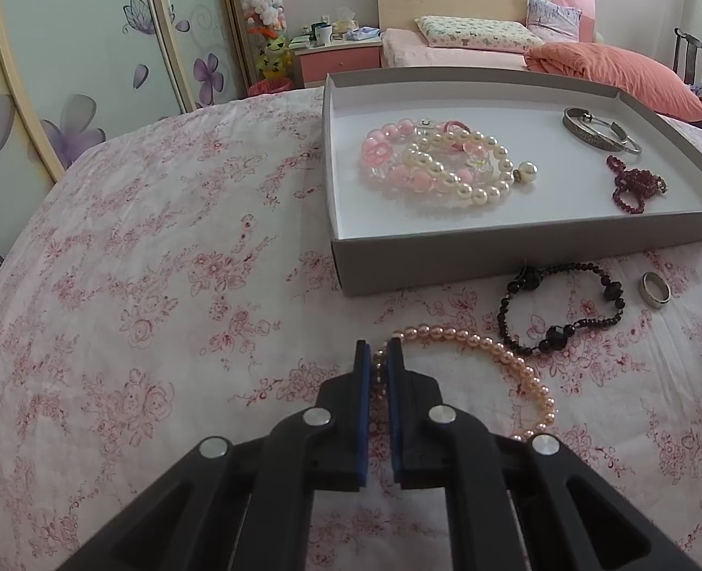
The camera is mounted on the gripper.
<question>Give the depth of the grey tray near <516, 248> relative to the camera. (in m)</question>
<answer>0.127 meters</answer>
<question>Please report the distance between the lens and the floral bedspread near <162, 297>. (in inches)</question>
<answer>6.3 inches</answer>
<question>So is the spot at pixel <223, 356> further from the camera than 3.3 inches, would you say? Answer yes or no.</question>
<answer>yes</answer>
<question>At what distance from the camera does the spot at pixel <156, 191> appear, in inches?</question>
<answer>8.9 inches</answer>
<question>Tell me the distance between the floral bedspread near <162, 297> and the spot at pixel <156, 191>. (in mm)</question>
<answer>116 millimeters</answer>
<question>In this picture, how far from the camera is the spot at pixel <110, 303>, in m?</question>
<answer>0.162 meters</answer>
